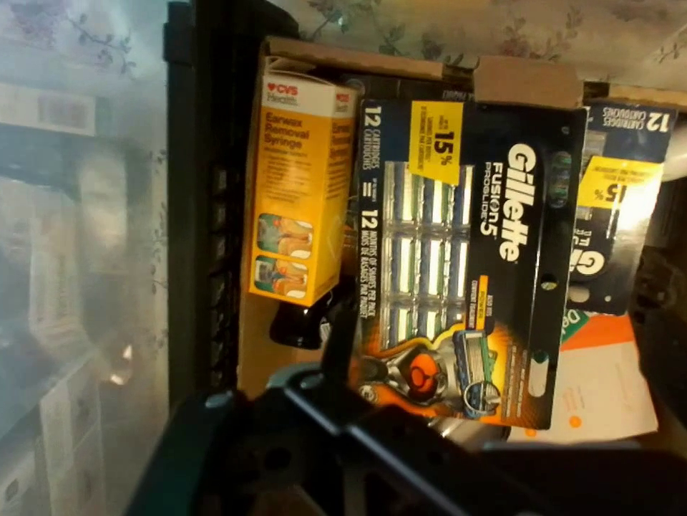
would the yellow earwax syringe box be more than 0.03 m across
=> Yes
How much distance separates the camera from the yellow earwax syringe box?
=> 0.302 m
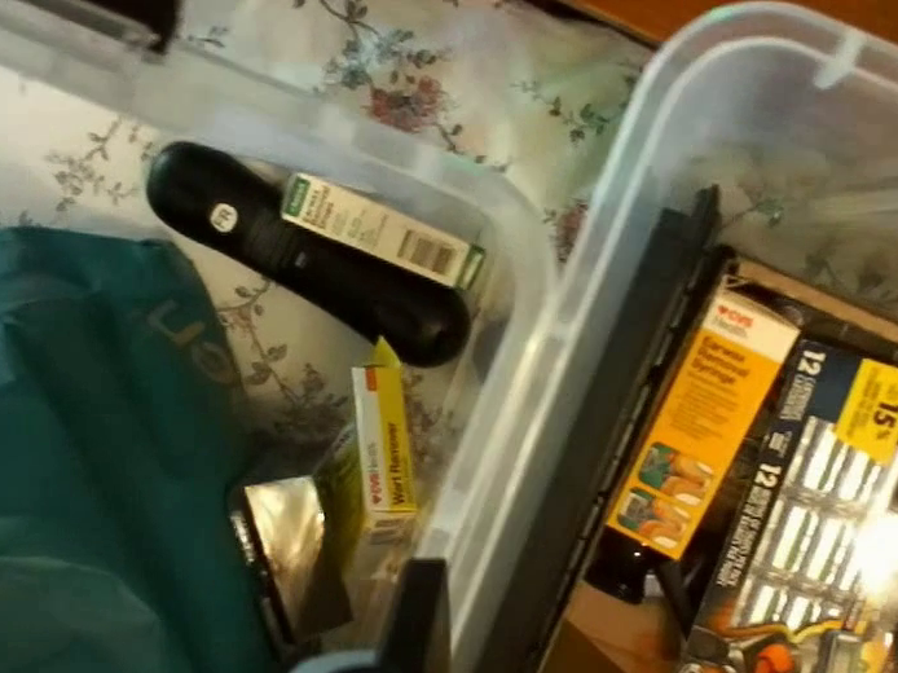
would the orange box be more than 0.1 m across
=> No
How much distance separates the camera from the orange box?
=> 0.466 m
